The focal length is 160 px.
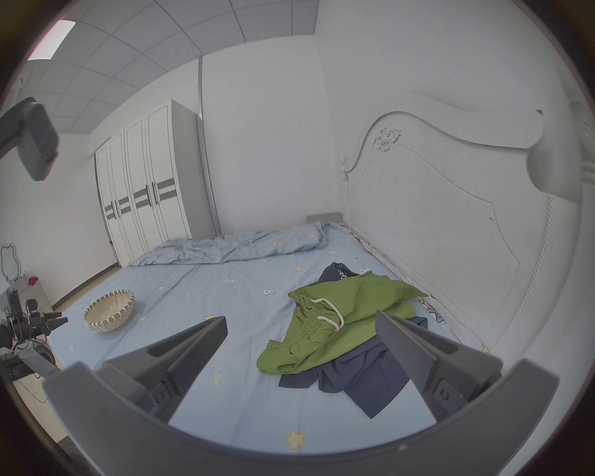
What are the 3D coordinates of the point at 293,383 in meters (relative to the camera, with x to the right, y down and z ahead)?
(-0.006, 0.303, 0.265)

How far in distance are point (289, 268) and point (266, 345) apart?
416 mm

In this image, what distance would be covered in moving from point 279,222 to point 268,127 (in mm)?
1151

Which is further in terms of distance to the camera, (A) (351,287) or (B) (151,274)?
(B) (151,274)

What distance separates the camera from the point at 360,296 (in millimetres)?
425

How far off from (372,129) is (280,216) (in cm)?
142.8

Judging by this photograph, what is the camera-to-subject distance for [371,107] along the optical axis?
0.601 meters

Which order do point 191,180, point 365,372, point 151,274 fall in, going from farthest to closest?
point 191,180 → point 151,274 → point 365,372

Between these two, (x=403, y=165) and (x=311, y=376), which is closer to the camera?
(x=311, y=376)

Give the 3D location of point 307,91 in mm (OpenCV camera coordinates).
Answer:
(123, -1700, 1455)

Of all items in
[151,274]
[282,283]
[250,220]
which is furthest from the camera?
[250,220]

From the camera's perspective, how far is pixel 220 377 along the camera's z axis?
27.8cm

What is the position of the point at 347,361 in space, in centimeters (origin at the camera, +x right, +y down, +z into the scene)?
(10.7, 25.8, 27.9)

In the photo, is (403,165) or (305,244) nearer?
(403,165)

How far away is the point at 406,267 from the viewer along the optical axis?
0.562 metres

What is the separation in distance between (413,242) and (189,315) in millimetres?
861

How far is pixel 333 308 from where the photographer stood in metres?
0.376

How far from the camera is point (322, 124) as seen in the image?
1599 mm

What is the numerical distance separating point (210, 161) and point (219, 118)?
1.799 feet

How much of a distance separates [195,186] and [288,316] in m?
1.782

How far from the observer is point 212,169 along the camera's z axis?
1749 millimetres

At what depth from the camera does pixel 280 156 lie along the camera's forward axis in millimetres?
1726

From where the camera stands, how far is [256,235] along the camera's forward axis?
110.1 cm
